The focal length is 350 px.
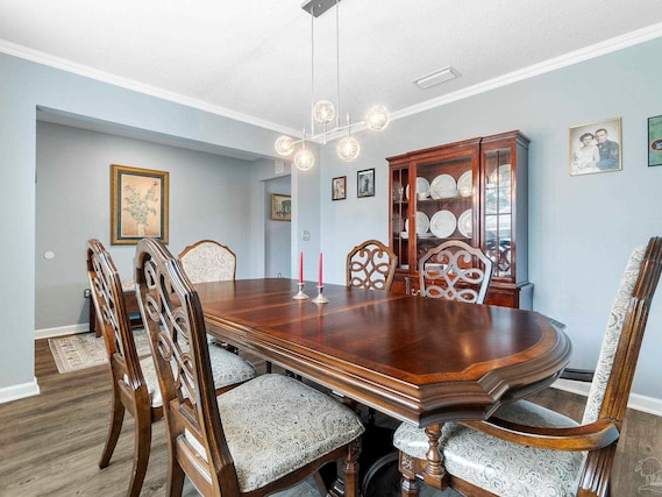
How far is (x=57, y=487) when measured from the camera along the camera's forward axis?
1512 mm

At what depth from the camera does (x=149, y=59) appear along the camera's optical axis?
8.55 feet

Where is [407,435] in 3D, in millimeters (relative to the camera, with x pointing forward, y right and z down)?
(1077, 238, 583)

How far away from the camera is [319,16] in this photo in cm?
210

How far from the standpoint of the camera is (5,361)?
2.39 m

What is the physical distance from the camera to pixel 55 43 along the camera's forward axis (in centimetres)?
239

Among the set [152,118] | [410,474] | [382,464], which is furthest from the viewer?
[152,118]

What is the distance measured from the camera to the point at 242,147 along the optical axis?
3.72m

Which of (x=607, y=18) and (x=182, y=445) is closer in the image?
(x=182, y=445)

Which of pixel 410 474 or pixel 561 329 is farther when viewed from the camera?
pixel 561 329

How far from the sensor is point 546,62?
8.71 feet

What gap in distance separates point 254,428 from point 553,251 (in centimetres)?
261

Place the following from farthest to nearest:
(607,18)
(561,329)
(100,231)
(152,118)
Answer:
(100,231) > (152,118) > (607,18) > (561,329)

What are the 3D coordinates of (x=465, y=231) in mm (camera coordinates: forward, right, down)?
(2944, 1144, -148)

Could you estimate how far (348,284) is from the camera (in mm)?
2495

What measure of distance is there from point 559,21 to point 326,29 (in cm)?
145

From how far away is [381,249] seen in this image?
96.0 inches

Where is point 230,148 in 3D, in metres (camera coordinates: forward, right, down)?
(3.65, -1.06, -1.06)

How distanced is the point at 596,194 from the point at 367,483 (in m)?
2.45

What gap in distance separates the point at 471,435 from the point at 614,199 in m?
2.27

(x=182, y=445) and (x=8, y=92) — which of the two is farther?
(x=8, y=92)

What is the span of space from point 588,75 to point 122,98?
3.65 meters

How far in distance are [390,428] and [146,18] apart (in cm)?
288
